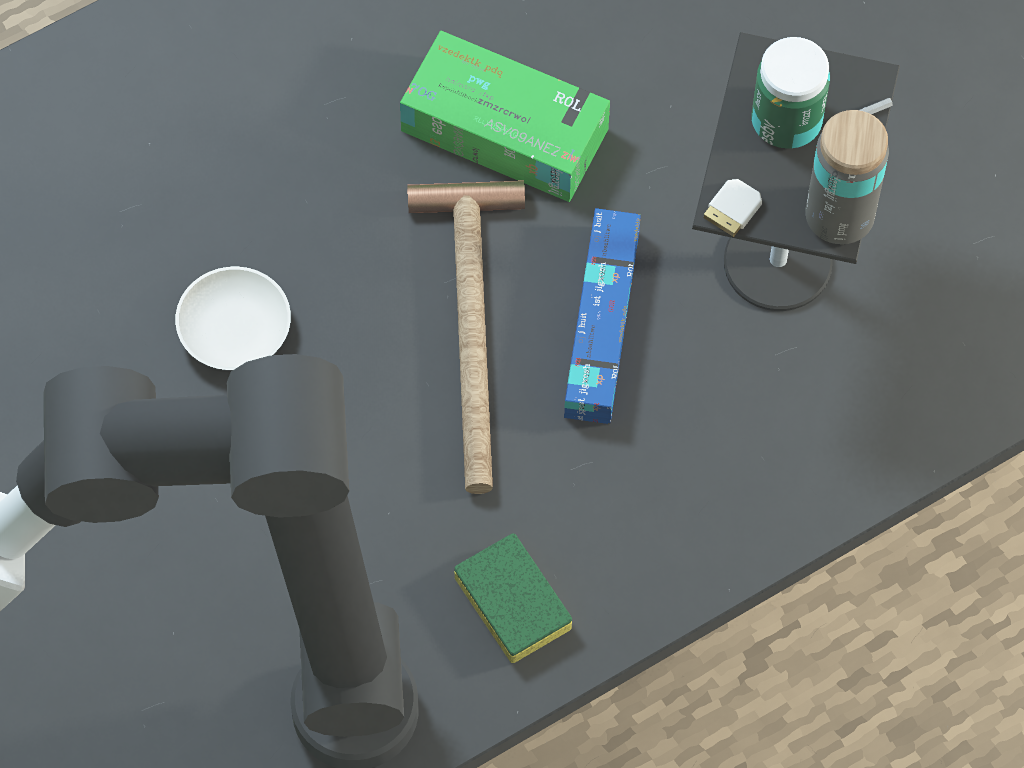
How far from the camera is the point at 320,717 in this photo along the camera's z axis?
2992 mm

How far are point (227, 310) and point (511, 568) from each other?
377 mm

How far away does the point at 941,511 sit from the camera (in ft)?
13.168

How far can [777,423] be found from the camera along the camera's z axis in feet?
10.637

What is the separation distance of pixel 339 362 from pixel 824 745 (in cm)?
91.0

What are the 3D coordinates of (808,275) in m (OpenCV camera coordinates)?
(0.278, -0.102, 3.298)

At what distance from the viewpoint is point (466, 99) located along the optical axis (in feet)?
10.891

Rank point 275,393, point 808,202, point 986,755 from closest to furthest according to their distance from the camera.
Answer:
point 275,393
point 808,202
point 986,755

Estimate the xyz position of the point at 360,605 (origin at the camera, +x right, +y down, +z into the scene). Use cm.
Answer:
(-12.2, 17.8, 283.5)

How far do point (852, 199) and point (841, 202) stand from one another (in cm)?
1.1

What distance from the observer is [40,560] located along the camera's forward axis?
3179 millimetres

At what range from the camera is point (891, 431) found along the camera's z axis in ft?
10.629

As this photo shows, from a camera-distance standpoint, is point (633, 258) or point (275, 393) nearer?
point (275, 393)

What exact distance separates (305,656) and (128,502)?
388mm

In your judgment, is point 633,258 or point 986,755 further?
point 986,755

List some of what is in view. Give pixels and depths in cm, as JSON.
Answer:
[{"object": "box", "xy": [504, 115], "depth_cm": 331.2}]

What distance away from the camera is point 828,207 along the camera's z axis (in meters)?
3.003

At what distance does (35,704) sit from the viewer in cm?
312.1
